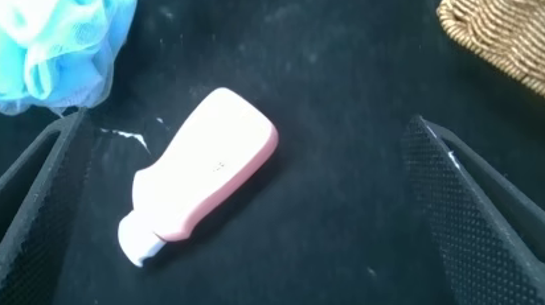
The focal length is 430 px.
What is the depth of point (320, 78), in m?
0.284
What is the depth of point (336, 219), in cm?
25.2
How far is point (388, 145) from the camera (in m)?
0.258
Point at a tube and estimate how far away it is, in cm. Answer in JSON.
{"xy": [205, 170], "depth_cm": 25.4}
